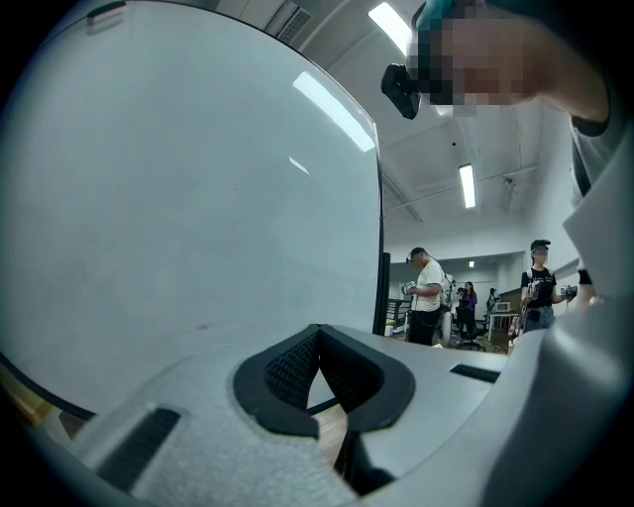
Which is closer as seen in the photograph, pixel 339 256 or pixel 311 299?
pixel 311 299

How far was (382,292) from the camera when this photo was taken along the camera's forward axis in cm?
34.1

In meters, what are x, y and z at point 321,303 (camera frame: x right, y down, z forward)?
(0.008, 0.082, 0.227)

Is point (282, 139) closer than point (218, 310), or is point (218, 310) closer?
point (218, 310)

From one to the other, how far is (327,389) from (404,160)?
10.639ft

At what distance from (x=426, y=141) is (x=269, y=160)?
114.58 inches

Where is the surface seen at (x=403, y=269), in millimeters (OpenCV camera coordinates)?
(2768, 578, 4350)

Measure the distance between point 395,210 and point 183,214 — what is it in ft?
14.747

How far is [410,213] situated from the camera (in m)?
3.770

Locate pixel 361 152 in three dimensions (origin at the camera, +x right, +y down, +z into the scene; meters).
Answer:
(0.127, -0.285, 0.371)

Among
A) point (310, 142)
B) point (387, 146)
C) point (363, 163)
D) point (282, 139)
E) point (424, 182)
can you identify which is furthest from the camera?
point (424, 182)

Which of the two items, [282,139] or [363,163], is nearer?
[282,139]

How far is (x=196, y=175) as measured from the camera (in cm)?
13.1

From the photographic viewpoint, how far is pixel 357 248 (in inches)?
11.88

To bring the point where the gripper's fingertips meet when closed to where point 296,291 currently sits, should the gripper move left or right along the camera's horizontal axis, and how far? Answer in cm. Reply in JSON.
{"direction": "left", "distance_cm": 3.5}

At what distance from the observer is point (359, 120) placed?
1.337ft

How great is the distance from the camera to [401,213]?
387.9cm

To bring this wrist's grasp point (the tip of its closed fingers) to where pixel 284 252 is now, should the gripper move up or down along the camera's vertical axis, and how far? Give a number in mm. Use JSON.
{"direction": "up", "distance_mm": 53}

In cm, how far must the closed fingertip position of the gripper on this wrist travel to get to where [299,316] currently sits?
10.3

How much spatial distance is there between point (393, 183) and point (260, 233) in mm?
3525

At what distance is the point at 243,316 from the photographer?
153 millimetres

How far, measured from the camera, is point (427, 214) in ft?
11.823

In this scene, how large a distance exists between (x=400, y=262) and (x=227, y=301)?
4.996m

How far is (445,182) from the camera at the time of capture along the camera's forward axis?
241.3 centimetres

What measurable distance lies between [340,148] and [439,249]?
4675mm

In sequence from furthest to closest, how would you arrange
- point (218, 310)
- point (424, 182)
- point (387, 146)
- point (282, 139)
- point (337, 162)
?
point (424, 182) → point (387, 146) → point (337, 162) → point (282, 139) → point (218, 310)

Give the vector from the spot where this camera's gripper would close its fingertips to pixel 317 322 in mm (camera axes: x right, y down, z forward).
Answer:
(-7, 56, 109)
